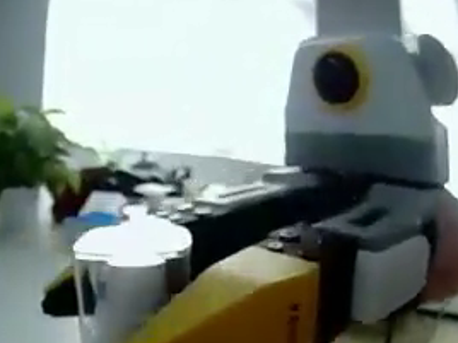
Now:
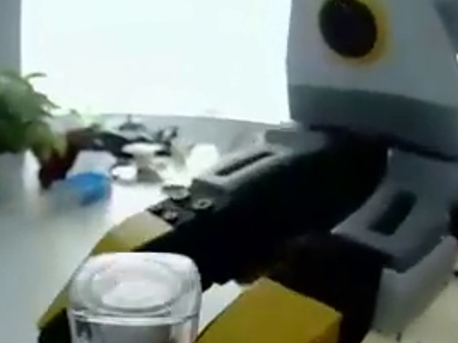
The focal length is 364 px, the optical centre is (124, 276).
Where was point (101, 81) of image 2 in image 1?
[120, 116]
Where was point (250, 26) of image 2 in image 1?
[267, 67]
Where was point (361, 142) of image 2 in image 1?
moved
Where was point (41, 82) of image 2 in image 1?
[59, 119]
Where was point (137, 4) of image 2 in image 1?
[158, 41]
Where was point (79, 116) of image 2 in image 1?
[95, 153]
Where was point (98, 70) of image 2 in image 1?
[117, 105]
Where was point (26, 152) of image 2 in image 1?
[41, 187]
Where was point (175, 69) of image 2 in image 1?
[192, 107]
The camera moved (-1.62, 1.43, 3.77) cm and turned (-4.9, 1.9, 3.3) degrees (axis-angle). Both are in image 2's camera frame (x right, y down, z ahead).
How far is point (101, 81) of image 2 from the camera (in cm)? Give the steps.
In image 1: (120, 116)
Lens distortion: too large to triangulate
Depth by eye ≈ 198.0 cm
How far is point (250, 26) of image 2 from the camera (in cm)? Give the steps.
In image 1: (267, 67)
Lens distortion: too large to triangulate
Depth by eye ≈ 164.2 cm
